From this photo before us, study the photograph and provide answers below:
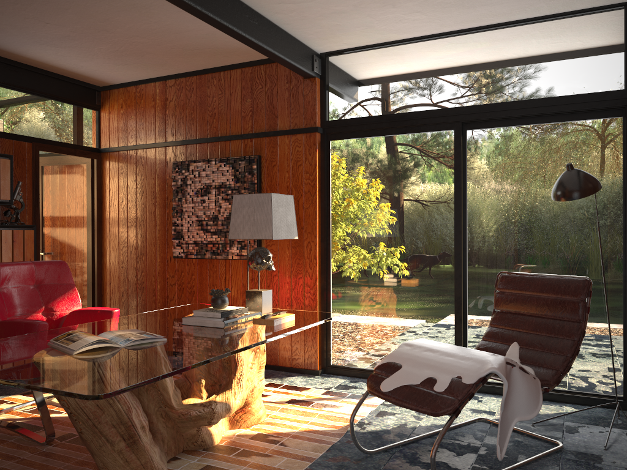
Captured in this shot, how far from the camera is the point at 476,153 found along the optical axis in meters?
3.89

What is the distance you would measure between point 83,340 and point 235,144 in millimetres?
2663

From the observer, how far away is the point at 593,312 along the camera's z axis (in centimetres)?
356

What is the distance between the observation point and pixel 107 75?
4.96 metres

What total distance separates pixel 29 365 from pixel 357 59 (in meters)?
3.21

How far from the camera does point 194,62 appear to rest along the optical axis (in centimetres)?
458

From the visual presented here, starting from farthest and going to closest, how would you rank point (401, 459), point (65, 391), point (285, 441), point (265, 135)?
point (265, 135) > point (285, 441) > point (401, 459) > point (65, 391)

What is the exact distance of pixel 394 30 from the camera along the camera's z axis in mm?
3881

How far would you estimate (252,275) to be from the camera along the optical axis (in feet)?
15.0

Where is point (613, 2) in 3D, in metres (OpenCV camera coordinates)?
(1.89, -1.47, 3.43)

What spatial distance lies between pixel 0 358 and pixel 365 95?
307 cm

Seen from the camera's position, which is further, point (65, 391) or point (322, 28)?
point (322, 28)

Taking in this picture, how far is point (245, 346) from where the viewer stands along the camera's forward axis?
7.79ft

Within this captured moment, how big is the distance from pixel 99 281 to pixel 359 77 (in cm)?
318

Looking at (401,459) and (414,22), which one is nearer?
(401,459)

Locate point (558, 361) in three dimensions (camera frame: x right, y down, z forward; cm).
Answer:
(128, 67, 284)

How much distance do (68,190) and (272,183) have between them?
2294mm

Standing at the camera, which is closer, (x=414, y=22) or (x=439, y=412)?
(x=439, y=412)

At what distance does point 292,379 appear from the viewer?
13.7ft

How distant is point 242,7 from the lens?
3372mm

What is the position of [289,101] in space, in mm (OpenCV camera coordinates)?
(-192, -1088, 4415)

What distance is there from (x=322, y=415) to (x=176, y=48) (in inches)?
116

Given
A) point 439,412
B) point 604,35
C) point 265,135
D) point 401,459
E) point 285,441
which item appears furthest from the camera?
point 265,135
